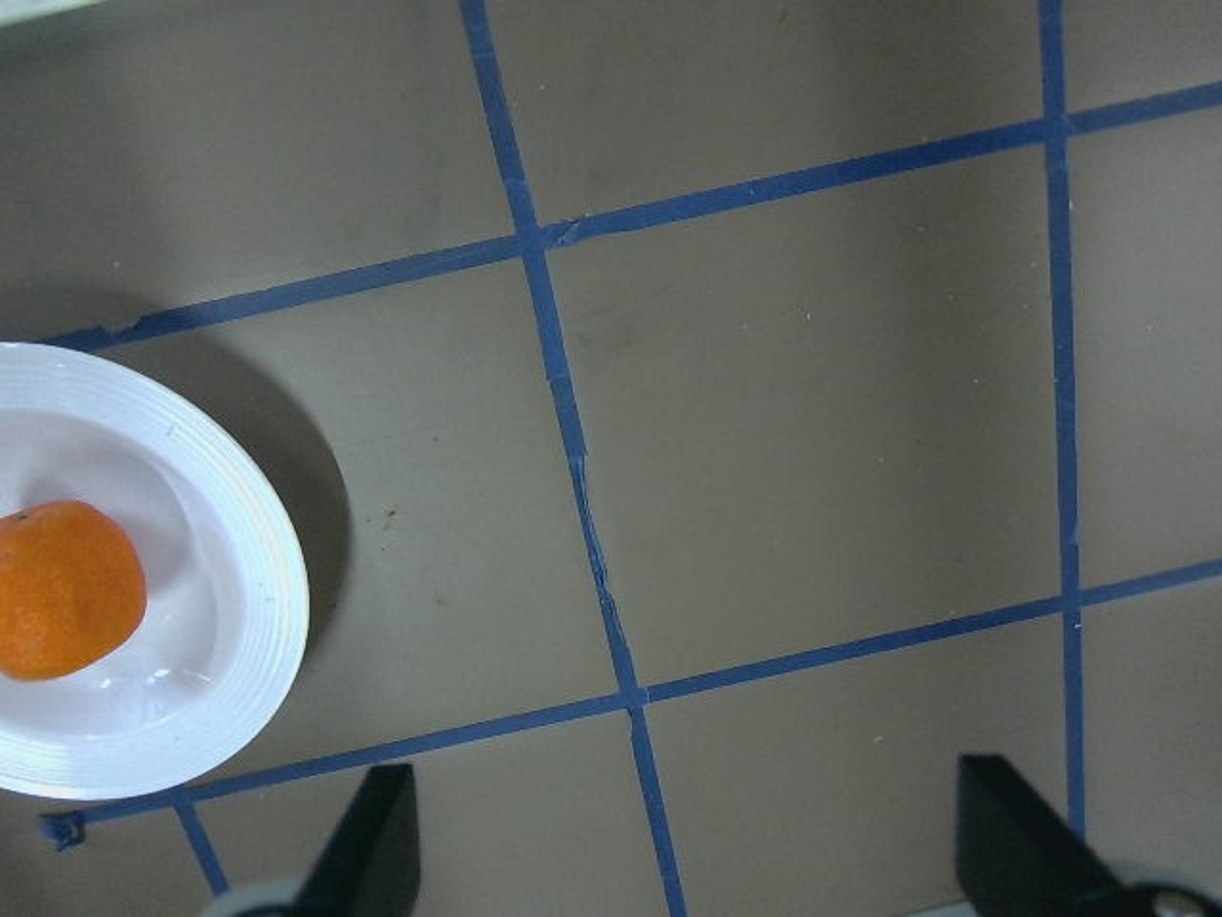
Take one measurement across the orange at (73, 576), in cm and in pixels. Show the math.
Actual size ≈ 7.5 cm
Edge pixels: (73, 501), (73, 671)
Size in pixels = 671 − 501 = 170 px
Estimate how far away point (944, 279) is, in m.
0.408
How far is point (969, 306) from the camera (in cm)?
41.4
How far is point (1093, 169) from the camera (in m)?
0.397
